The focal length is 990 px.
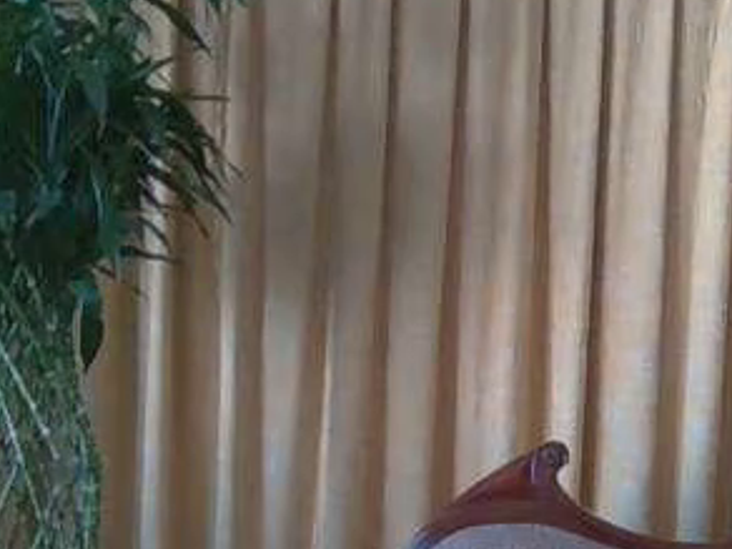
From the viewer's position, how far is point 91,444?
2.003 meters

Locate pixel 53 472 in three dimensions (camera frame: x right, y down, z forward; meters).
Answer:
(-0.592, 0.383, 1.956)

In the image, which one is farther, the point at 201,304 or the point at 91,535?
the point at 201,304

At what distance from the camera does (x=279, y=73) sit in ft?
8.684

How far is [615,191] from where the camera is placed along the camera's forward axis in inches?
96.14

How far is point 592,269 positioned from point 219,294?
955 mm

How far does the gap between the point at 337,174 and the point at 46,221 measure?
2.813ft

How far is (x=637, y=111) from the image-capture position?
2447mm

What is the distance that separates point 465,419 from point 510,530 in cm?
64.8

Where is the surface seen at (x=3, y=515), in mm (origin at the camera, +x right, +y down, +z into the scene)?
(-682, 460, 1939)

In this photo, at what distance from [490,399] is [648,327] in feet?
1.426

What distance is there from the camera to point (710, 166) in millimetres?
2393

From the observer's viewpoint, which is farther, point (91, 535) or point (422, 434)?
point (422, 434)

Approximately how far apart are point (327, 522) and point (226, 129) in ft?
3.399

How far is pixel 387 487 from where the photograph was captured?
8.266 feet

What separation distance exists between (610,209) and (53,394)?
134.4 cm

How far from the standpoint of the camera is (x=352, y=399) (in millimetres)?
2555

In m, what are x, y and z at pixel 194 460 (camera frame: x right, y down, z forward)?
(-0.440, 0.483, 2.602)

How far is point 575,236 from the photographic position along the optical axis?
2.450 meters

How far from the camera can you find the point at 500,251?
2497mm
